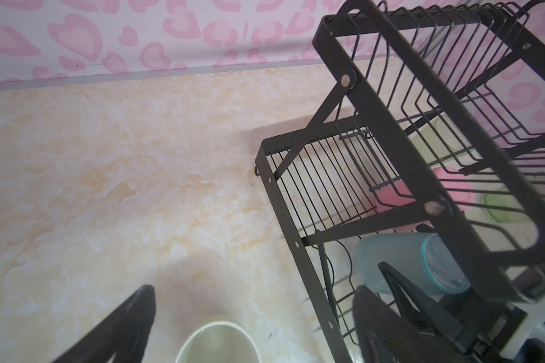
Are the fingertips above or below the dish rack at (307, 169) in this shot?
The fingertips appear below the dish rack at (307, 169) in the shot.
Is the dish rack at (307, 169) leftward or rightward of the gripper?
Should be right.
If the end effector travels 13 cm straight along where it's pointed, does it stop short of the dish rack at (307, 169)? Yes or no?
yes
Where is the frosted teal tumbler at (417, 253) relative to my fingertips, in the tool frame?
It's 19.5 cm right, 9.2 cm down and 11.6 cm forward in the gripper's frame.
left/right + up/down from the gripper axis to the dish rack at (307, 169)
The sideways and vertical offset from the gripper's axis to the dish rack at (307, 169) is 11.4 cm right and 7.7 cm down.
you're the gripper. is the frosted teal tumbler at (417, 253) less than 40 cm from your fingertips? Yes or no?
yes
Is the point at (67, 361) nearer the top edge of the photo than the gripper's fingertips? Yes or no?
No.
